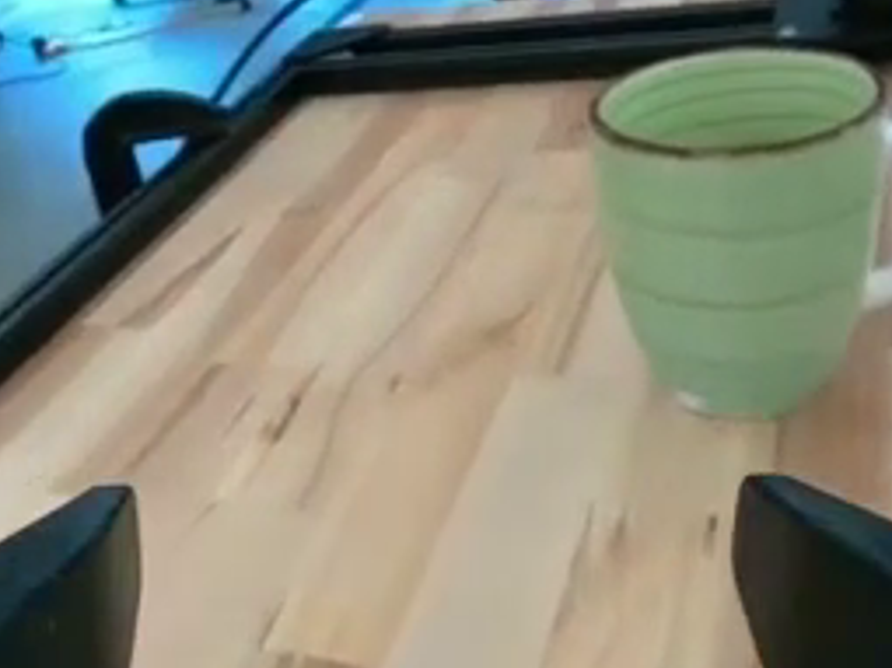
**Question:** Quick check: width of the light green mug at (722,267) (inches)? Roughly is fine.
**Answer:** 4 inches.

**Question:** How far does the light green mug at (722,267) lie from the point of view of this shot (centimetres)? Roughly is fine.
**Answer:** 34 centimetres.

